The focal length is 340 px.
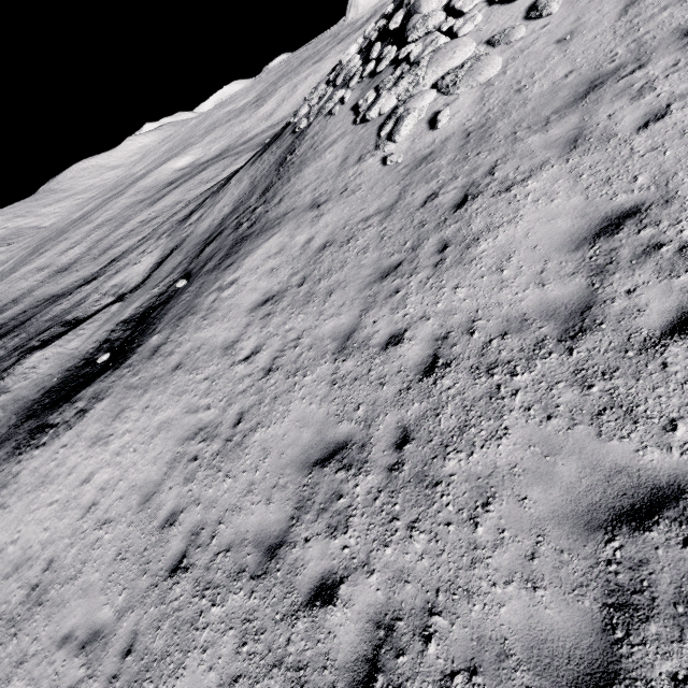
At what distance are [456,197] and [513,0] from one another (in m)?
8.10

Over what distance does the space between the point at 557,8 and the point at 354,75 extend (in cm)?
941

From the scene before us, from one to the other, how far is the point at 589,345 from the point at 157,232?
4484cm

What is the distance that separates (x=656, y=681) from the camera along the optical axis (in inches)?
113

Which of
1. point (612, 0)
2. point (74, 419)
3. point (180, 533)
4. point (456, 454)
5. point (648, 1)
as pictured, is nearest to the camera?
point (456, 454)

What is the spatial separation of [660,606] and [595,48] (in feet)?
34.9

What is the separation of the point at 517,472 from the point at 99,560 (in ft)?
28.5

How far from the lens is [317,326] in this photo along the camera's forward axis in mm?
8234

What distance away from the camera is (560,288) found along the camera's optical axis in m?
5.33

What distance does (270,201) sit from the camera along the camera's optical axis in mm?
15297

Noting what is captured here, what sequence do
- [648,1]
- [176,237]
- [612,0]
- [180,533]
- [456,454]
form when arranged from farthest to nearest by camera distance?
[176,237] → [612,0] → [648,1] → [180,533] → [456,454]

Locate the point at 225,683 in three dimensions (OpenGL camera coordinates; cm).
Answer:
(-162, -464, -470)

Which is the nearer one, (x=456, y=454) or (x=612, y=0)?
(x=456, y=454)

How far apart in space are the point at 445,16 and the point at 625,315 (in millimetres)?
14000

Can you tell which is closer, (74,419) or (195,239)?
(74,419)

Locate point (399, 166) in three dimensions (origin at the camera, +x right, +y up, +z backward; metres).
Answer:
(1.67, 5.36, -10.36)

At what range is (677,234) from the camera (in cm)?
478

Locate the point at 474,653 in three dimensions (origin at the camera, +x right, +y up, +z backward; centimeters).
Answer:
(135, -320, -356)

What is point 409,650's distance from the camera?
12.6 feet

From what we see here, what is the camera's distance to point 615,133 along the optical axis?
625cm

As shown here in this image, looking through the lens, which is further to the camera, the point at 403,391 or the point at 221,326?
the point at 221,326

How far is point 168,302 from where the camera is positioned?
51.0ft

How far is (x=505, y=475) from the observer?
14.2 ft
